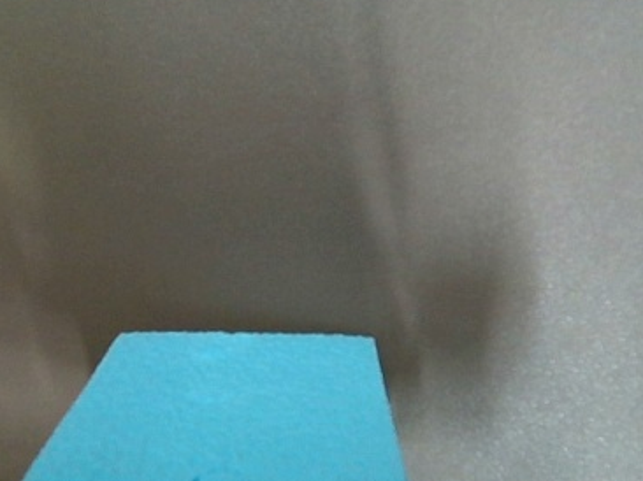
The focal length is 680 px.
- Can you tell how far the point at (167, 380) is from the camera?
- 13.0 cm.
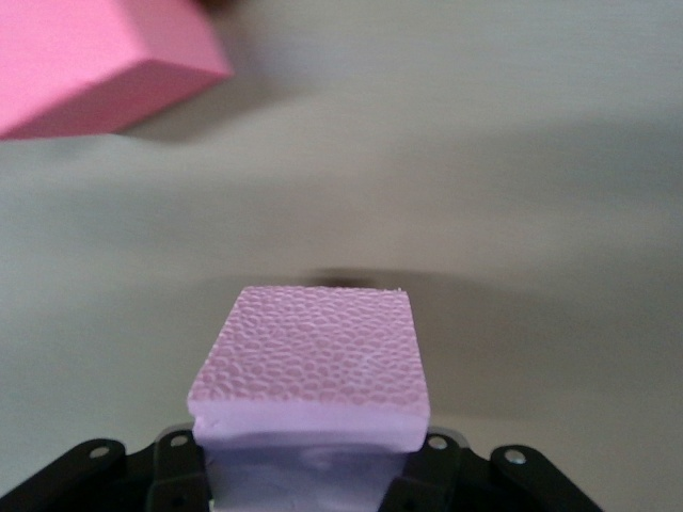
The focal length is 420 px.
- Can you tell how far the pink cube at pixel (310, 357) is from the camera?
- 11.5 cm.
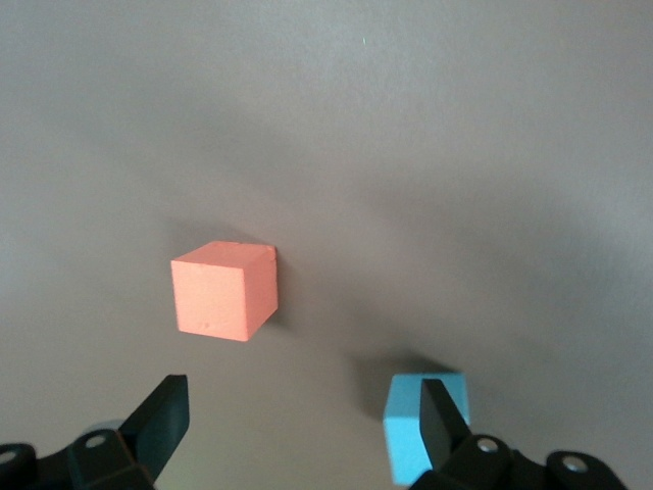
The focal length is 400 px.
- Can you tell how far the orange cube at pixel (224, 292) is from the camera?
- 29.2 cm.
